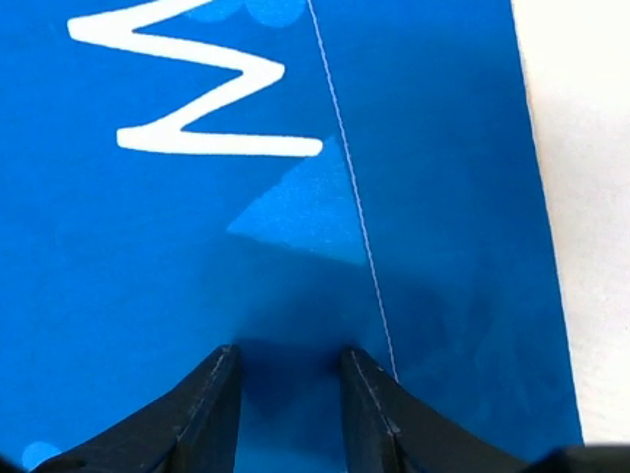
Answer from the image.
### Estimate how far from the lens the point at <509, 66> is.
5.2 inches.

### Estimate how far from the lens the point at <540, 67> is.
5.2 inches.

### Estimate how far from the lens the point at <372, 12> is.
5.2 inches.

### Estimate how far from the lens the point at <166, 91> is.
5.5 inches.

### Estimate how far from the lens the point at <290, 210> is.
5.6 inches.

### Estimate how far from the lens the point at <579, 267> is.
5.5 inches.

